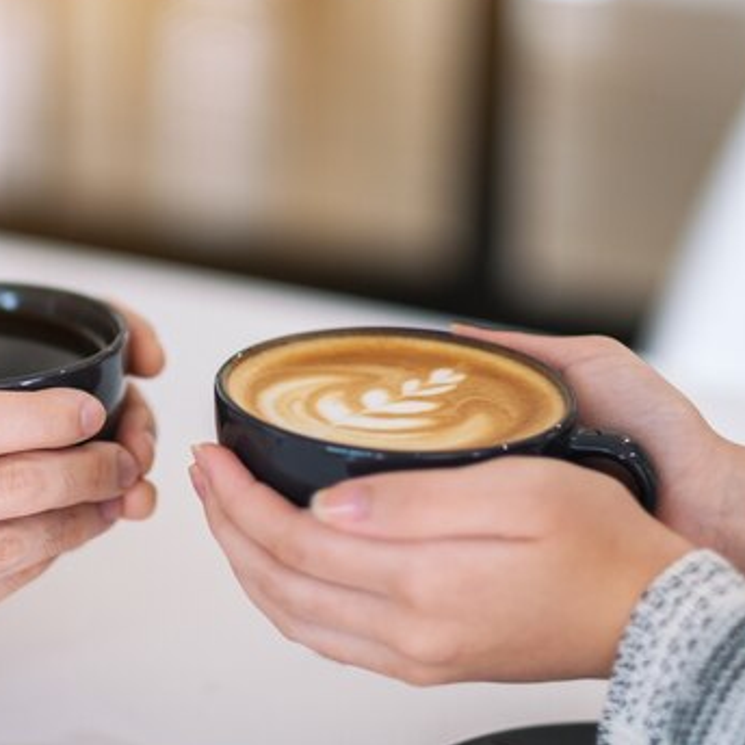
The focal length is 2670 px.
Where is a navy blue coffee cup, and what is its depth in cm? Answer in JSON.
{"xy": [349, 462], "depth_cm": 67.2}
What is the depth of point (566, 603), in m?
0.667
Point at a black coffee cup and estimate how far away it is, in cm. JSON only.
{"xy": [401, 410], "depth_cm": 72.6}
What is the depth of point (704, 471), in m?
0.764
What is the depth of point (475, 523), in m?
0.661
